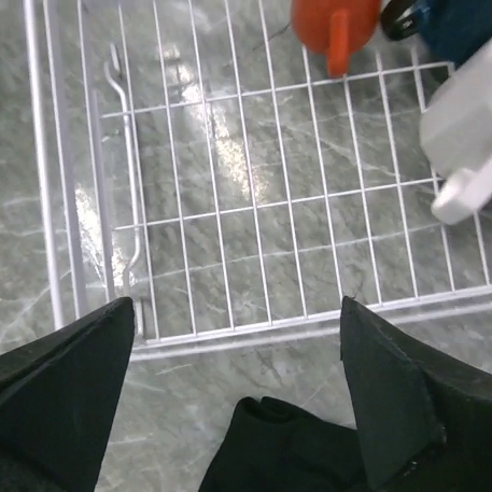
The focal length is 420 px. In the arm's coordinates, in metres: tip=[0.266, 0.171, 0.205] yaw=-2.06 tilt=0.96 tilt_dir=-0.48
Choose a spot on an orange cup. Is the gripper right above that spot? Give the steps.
Orange cup: pixel (333, 27)
Spot straight below the gripper: (249, 299)
Gap right in the image: about 0.057 m
Gap up in the image: about 0.178 m
Image right, in the arm's axes = (cos(yaw), sin(yaw)) = (cos(-2.06), sin(-2.06)) = (-0.470, -0.883)
Image up, in the arm's axes = (-sin(yaw), cos(yaw)) = (0.883, -0.470)
Move = gap right * image right + gap up * image up = 0.057 * (-0.470, -0.883) + 0.178 * (0.883, -0.470) = (0.130, -0.134) m
New position = tip + move = (0.266, 0.171) + (0.130, -0.134) = (0.396, 0.037) m
Distance to move = sqrt(0.130^2 + (-0.134)^2) = 0.187 m
Lined up (within 0.02 m)? 0.187 >= 0.02, so no
